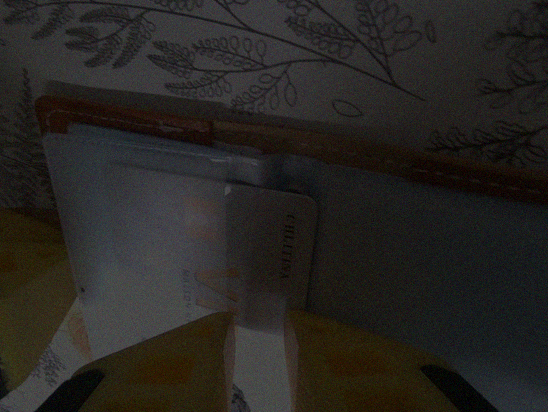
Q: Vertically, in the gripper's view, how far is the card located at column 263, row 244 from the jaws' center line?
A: 2.3 cm up
